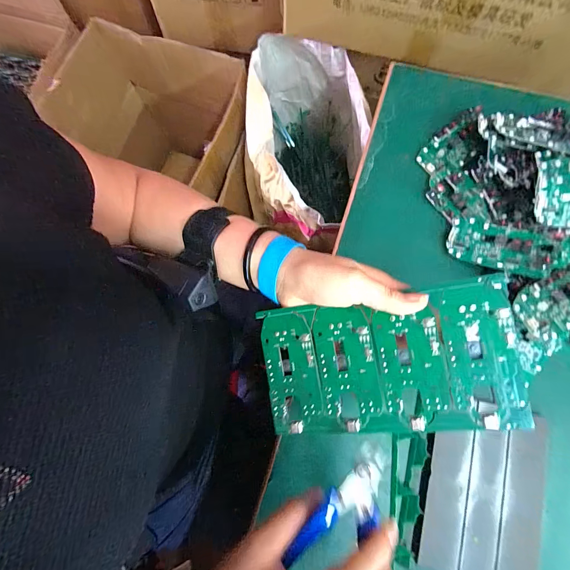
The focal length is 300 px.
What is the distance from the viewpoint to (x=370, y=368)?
0.238 metres

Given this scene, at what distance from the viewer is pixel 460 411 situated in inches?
8.57

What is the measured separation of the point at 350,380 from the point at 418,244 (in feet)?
0.560

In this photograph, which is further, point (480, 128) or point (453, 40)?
point (453, 40)

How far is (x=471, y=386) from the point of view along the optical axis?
0.216 metres

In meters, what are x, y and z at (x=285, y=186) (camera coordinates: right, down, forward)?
(0.001, -0.166, 0.499)

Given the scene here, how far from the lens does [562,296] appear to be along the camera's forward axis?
0.262 meters

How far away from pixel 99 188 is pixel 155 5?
0.680 meters

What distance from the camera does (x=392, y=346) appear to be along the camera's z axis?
0.234 meters

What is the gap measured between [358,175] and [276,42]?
1.478ft

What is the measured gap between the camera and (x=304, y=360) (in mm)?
255

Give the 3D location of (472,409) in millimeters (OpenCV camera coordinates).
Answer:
(135, 90, 215)

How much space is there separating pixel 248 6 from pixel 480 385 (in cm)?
78.6

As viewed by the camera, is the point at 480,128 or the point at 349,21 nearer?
the point at 480,128

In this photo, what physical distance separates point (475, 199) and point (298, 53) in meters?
0.499

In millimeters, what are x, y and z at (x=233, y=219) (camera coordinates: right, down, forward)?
(-47, -61, 276)

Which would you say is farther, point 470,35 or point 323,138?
point 323,138

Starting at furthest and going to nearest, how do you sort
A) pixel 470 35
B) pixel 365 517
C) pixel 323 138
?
pixel 323 138, pixel 470 35, pixel 365 517

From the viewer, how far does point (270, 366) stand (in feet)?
0.871

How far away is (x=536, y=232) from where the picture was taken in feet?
0.902

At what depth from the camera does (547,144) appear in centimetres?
29.2

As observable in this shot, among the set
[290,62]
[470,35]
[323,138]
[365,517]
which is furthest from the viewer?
[323,138]

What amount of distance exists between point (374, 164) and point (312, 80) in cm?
41.9
